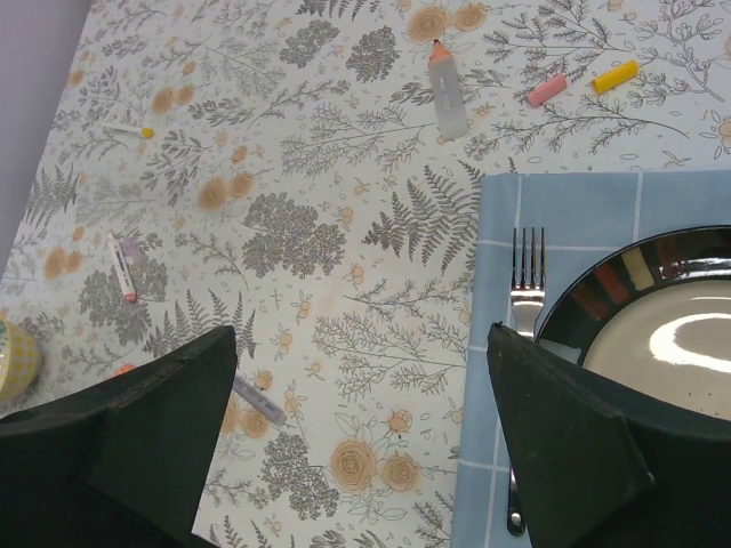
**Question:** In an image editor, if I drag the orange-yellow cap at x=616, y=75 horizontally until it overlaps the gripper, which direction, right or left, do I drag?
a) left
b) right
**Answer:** a

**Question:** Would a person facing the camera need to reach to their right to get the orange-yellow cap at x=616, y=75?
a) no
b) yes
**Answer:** a

